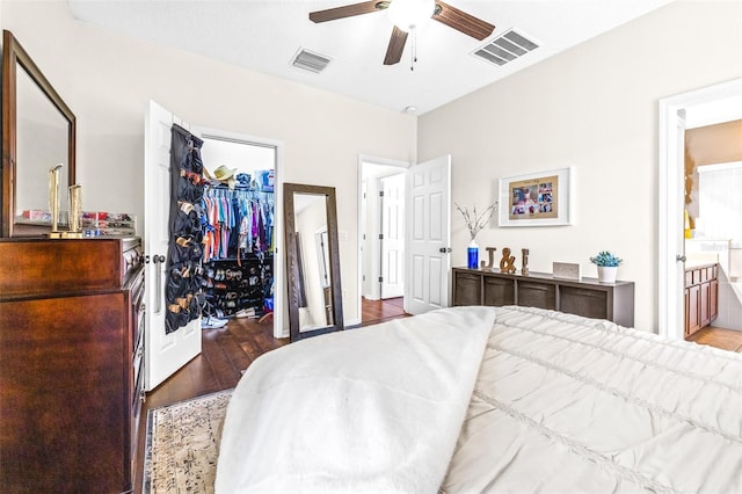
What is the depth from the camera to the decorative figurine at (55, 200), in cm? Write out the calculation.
Opposite edges: (55, 164), (52, 237)
Actual size parallel to the image plane ~ 33.2 cm
Size in pixels = sqrt((55 - 52)**2 + (237 - 164)**2) = 73 px
Focal length ~ 330 px
Depth = focal length * actual size / size in pixels = 330 * 33.2 / 73 = 150.1 cm
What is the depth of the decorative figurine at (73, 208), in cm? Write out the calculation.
Opposite edges: (72, 185), (71, 238)
Actual size parallel to the image plane ~ 25.1 cm
Size in pixels = sqrt((72 - 71)**2 + (238 - 185)**2) = 53 px
Depth = focal length * actual size / size in pixels = 330 * 25.1 / 53 = 156.3 cm
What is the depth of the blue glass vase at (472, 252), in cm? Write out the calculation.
Opposite edges: (472, 239), (473, 269)
Actual size parallel to the image plane ~ 31.8 cm
Size in pixels = sqrt((473 - 472)**2 + (269 - 239)**2) = 30 px
Depth = focal length * actual size / size in pixels = 330 * 31.8 / 30 = 349.8 cm
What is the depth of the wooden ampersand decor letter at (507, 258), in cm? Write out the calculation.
Opposite edges: (507, 247), (507, 273)
Actual size parallel to the image plane ~ 25.8 cm
Size in pixels = 273 - 247 = 26 px
Depth = focal length * actual size / size in pixels = 330 * 25.8 / 26 = 327.5 cm
